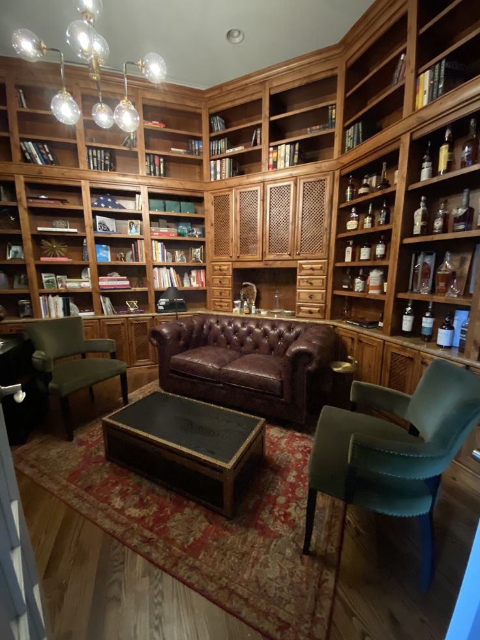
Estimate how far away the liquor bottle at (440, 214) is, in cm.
193.8
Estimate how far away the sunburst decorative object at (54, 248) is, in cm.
316.8
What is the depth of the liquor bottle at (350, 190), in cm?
270.7
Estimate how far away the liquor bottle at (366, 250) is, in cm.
254.6
